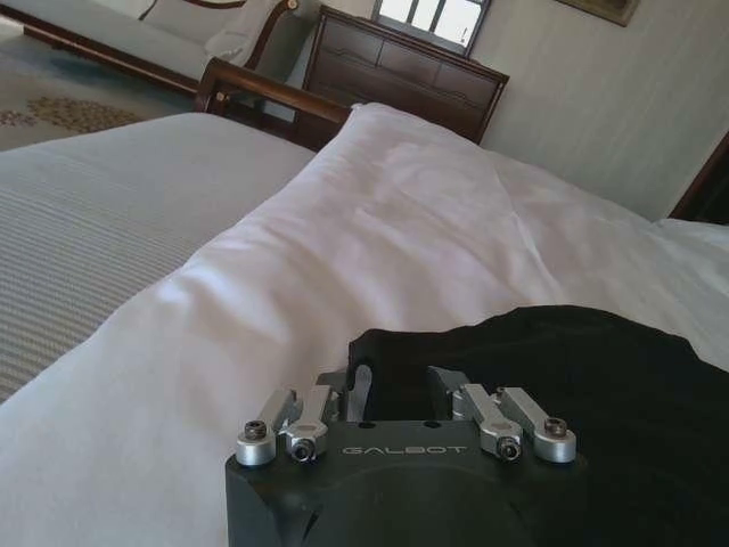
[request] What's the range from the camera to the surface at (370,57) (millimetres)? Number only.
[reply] 2634
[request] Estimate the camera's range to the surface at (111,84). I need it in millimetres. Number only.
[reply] 2827
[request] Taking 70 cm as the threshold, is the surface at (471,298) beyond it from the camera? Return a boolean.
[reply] False
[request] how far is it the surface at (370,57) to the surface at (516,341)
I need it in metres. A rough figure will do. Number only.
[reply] 2.68
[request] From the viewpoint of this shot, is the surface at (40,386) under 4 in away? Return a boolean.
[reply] False
